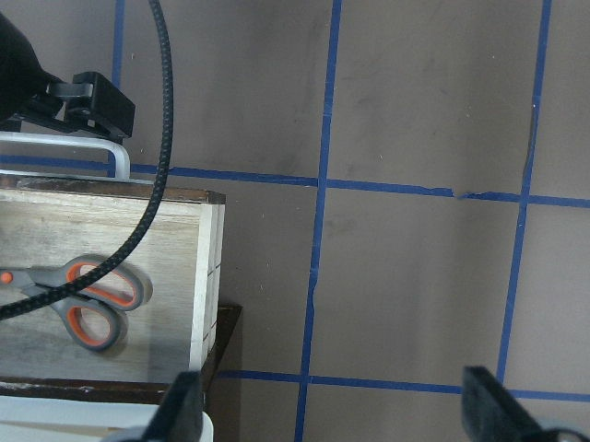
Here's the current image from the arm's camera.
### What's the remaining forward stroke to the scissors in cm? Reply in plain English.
Ignoring sideways offset, the scissors are ahead of the fingertips along the tool axis by 21.8 centimeters.

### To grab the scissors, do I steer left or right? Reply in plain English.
Relative to the gripper, the scissors are on the left.

